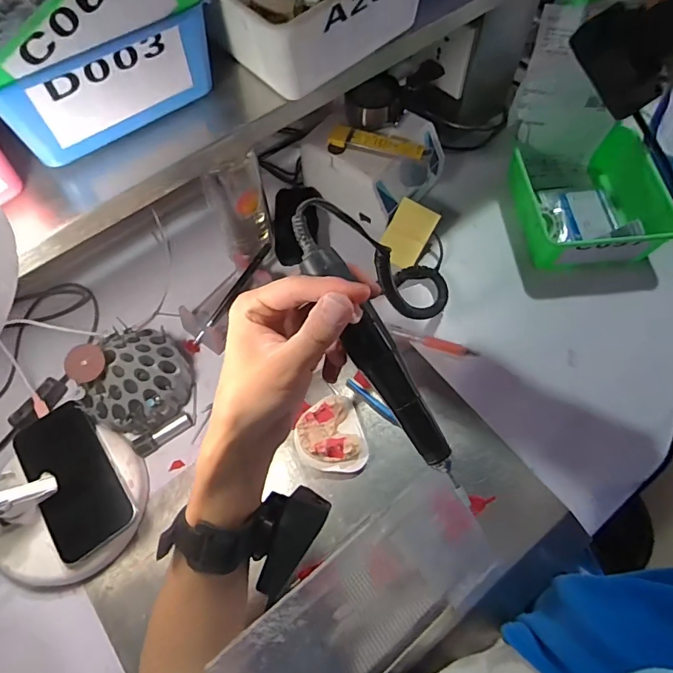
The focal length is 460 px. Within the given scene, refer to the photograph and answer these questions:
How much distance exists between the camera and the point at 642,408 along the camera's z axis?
46.3 cm

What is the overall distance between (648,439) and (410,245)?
1.065ft

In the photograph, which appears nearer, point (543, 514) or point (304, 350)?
point (304, 350)

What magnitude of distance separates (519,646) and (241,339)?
27.2 centimetres

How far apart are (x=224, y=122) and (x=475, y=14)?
24.2 centimetres

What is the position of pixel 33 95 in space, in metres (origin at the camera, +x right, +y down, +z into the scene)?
(-0.177, -0.140, 0.267)

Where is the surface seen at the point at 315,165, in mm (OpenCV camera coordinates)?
(-26, -208, 558)

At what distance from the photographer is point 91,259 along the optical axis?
1.880ft

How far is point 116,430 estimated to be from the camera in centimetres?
45.8

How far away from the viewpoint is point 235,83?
368 mm

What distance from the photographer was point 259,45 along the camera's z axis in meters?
0.313

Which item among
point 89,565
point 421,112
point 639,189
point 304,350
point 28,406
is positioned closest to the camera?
point 304,350

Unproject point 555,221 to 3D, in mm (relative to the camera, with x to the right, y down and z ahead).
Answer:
(270, -142, 564)

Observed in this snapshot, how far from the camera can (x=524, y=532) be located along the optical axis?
446 mm

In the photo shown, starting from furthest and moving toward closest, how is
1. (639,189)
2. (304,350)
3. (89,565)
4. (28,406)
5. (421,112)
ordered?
(421,112)
(639,189)
(28,406)
(89,565)
(304,350)

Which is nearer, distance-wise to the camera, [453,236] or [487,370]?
[487,370]

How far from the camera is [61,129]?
29.2 cm

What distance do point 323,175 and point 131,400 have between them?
0.339 metres

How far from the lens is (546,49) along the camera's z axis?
47.3 cm

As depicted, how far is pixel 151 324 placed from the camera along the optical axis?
21.16 inches

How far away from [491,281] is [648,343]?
0.175 meters

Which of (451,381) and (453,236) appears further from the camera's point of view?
(453,236)

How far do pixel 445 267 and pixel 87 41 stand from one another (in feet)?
1.352
